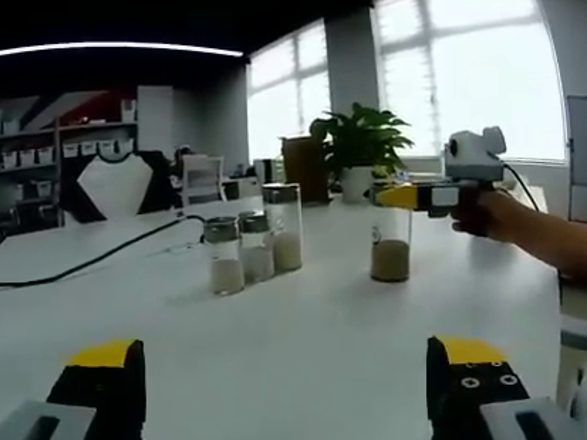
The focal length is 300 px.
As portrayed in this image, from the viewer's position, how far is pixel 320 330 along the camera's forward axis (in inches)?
10.67

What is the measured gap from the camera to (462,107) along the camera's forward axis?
210.2 cm

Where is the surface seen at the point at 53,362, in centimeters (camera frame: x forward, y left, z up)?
(18.1, 21.7, -13.3)

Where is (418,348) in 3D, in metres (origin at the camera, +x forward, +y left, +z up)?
(0.224, -0.108, -0.111)

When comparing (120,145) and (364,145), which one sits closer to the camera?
(364,145)

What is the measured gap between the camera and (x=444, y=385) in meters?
0.075

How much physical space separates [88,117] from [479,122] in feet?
18.335

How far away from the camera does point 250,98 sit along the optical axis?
14.371ft

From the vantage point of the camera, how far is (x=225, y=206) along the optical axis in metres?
1.154

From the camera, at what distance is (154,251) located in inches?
21.35

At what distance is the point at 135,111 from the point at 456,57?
4.984m

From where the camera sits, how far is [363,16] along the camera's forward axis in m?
2.548

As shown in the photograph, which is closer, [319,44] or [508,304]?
[508,304]

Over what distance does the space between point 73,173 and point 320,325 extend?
110.3 cm

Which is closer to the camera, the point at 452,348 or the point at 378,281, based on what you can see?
the point at 452,348

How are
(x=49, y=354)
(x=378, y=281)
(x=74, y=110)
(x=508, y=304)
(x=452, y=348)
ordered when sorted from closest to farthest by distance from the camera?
(x=452, y=348), (x=49, y=354), (x=508, y=304), (x=378, y=281), (x=74, y=110)

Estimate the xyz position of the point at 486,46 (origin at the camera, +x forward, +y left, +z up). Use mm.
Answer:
(1767, -1622, 1421)

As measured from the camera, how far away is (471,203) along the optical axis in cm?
33.3

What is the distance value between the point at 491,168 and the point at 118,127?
17.862 feet

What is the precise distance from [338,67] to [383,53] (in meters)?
0.571

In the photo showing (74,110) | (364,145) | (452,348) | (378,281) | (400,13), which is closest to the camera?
(452,348)

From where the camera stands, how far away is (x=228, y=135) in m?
4.905

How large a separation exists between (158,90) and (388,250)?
5.740 metres
